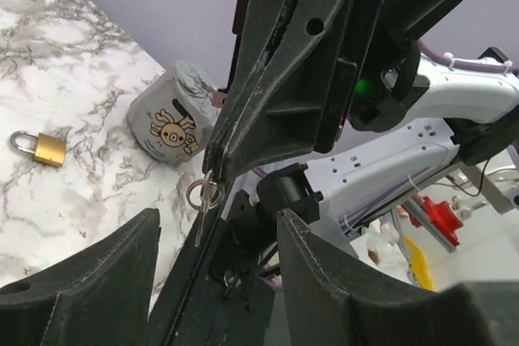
[request] Estimate how far the cartoon-printed mug seen at (171, 117) sits to the left or right of the gripper tips. Answer in a sentence.
[reply] To be in line with the cartoon-printed mug seen at (171, 117), the fingertips should slide 77 mm to the left.
[request] Is the brass padlock seen at (50, 149) rightward of where the gripper currently is?
[reply] no
[request] If the end effector travels 500 mm straight along where it's pointed, does it stop short of the cartoon-printed mug seen at (171, 117)?
[reply] no
